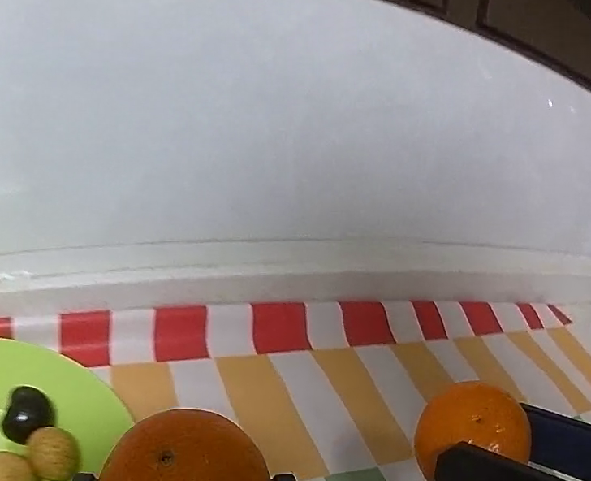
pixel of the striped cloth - (351, 394)
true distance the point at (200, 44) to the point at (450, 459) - 25.2 cm.
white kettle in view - No.
